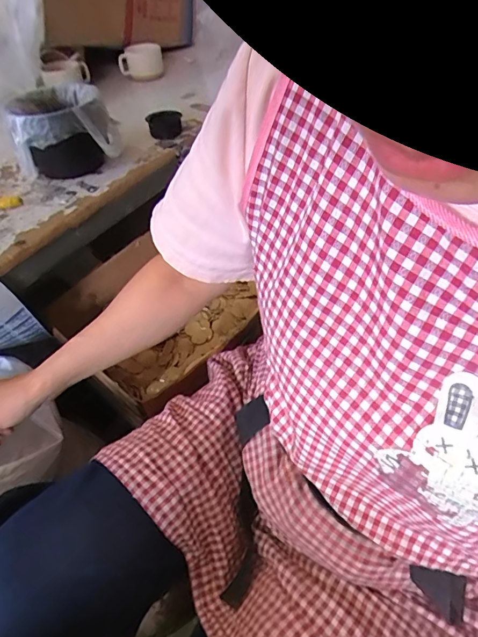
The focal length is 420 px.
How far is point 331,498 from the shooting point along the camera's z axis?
339 mm

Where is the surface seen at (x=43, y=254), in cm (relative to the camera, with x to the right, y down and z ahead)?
(-27.2, -8.9, 59.0)

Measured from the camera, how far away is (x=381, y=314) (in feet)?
0.77

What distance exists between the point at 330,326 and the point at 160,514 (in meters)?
0.25

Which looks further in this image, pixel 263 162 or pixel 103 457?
pixel 103 457

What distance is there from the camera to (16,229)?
607 mm

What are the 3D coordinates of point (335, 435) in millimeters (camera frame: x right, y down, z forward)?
(63, 77, 279)

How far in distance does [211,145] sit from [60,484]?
0.34 metres

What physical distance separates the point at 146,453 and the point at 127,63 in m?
1.02

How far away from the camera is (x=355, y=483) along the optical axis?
1.037 feet

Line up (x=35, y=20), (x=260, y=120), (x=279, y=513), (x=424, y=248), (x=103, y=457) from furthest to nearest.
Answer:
(x=35, y=20) → (x=103, y=457) → (x=279, y=513) → (x=260, y=120) → (x=424, y=248)

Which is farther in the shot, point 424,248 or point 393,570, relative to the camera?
point 393,570

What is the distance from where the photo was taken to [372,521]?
33.0 cm

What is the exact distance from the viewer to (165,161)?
0.76 metres

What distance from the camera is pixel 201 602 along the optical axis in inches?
16.50

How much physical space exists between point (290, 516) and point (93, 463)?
0.20 m

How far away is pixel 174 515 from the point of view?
395mm

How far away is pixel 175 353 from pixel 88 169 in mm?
350

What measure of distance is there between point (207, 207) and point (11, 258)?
35.2cm

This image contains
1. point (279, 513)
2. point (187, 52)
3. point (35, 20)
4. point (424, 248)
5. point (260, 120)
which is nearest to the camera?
point (424, 248)

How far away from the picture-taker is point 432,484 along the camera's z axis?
9.24 inches

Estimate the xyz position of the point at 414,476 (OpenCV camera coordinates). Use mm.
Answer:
(100, 90, 241)
